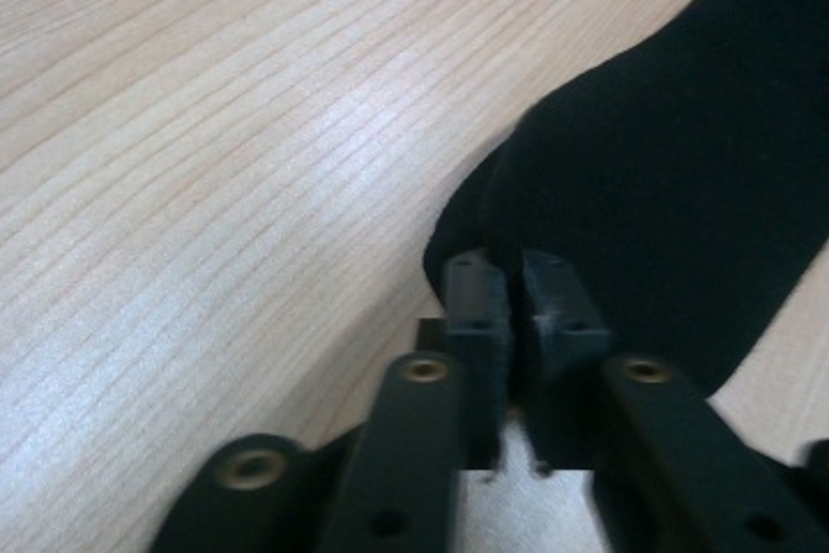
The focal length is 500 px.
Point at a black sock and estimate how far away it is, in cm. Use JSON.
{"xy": [680, 173], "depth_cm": 14.5}
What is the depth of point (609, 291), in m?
0.118
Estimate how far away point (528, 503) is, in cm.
10.8
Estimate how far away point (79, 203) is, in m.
0.109
